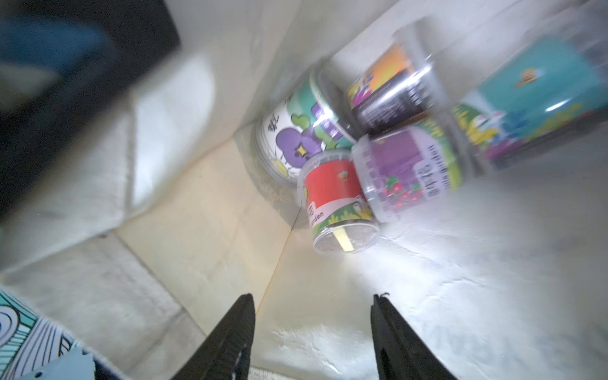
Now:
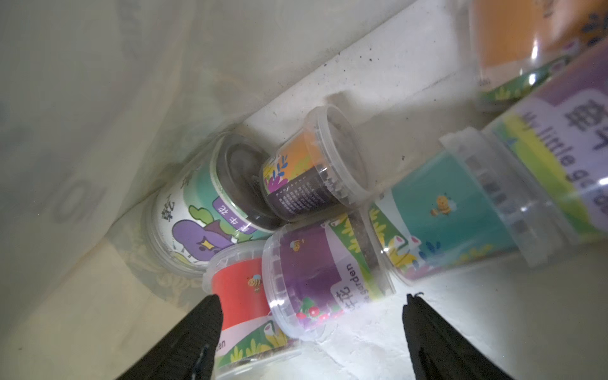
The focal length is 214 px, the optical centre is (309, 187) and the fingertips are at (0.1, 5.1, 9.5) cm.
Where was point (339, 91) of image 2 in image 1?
[421, 17]
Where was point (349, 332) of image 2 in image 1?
[423, 230]
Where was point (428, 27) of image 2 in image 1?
out of view
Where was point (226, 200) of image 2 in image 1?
[323, 104]
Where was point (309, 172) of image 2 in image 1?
[395, 78]
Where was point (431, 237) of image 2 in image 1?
[515, 106]
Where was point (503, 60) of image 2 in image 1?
out of view
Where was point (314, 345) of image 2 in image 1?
[388, 241]
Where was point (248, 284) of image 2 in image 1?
[338, 177]
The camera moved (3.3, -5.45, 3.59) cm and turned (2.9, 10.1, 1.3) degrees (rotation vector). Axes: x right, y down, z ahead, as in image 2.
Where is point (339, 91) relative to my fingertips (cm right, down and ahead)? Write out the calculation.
In image 1: (421, 17)
Lens distortion: small, but non-square pixels can throw off triangulation
Depth ≈ 16.3 cm
Right of the camera ≈ 2.3 cm
Down from the camera ≈ -6.9 cm
Offset = (right, down, depth) - fingertips = (2.3, -6.9, 16.3) - (0.1, 5.1, 9.5) = (2.2, -12.0, 6.8) cm
Would the fingertips close on that exact spot? no
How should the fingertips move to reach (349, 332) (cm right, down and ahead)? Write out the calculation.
In image 1: (423, 230)
Lens distortion: small
With the camera's turn undone = (423, 230) rotated by (-2.9, -10.1, -1.3) degrees = (380, 236)
Disparity in y = 236 - 332 = -96 px
Pixels from centre = 236 - 187 = 49 px
Depth = (focal length · move down - pixels from centre · move ahead) / disparity = (214 · (-5.45) - 49 · 3.59) / (-96) = (-1166.3 - 175.91) / (-96) = -1342.21 / (-96) = 14.0 cm
Right of the camera ≈ 2.6 cm
Down from the camera ≈ 8.8 cm
Offset = (right, down, depth) - fingertips = (2.6, 8.8, 14.0) - (0.1, 5.1, 9.5) = (2.5, 3.7, 4.5) cm
Would the fingertips close on that exact spot? no
